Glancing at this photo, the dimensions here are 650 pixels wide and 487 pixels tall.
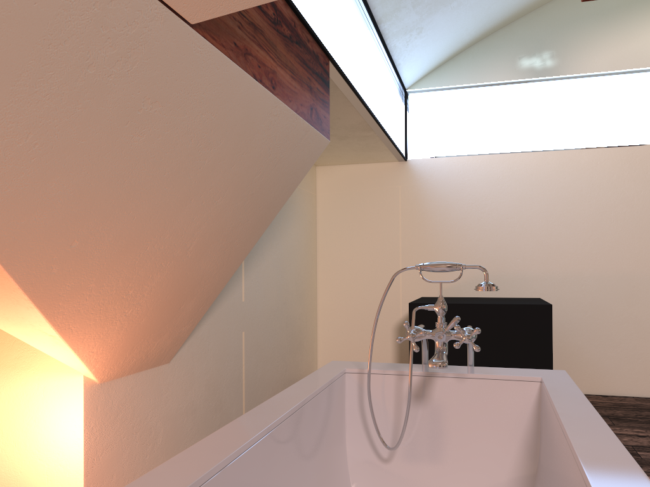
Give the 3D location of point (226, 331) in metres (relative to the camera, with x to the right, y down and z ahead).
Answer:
(-0.57, 0.38, 3.24)

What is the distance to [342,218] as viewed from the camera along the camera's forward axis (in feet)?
16.2

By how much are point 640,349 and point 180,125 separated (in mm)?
4070

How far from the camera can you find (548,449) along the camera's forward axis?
1.51 metres

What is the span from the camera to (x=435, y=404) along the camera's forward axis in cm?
183

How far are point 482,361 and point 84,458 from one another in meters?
2.37

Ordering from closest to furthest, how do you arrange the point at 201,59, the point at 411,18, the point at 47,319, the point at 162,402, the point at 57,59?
the point at 57,59 → the point at 201,59 → the point at 47,319 → the point at 162,402 → the point at 411,18

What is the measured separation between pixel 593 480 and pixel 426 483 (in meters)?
0.94

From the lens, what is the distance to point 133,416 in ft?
7.88

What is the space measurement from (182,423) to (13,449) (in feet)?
2.57

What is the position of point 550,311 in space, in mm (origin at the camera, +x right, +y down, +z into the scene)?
(1368, 274, 3419)

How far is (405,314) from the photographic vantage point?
4773 millimetres

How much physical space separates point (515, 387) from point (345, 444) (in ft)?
1.90

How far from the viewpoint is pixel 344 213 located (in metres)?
4.93

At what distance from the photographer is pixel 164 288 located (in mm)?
2081

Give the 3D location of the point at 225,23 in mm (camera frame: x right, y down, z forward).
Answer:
(-264, -642, 1487)

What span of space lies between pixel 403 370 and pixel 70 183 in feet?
3.82

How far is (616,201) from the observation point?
433 cm

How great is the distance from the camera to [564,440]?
3.92 ft

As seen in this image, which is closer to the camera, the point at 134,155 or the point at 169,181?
the point at 134,155

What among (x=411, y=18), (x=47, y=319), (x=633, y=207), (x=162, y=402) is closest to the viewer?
(x=47, y=319)

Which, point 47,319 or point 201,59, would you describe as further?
point 47,319

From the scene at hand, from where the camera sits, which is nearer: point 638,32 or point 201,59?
point 201,59
